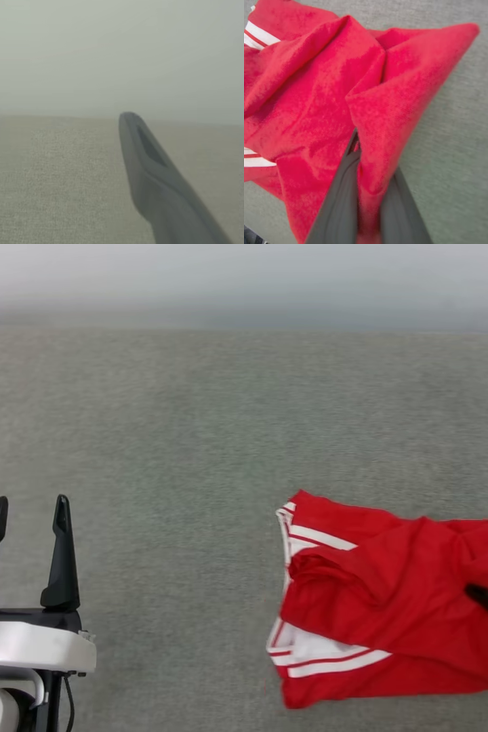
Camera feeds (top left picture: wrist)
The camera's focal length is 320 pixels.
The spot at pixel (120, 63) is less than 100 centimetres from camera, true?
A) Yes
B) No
A
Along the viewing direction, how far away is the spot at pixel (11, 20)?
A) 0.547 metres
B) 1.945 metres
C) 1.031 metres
A
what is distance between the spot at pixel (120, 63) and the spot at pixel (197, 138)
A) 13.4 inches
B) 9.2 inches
B
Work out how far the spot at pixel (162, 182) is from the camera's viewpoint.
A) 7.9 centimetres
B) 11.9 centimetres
A
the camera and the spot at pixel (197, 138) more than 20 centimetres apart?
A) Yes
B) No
A
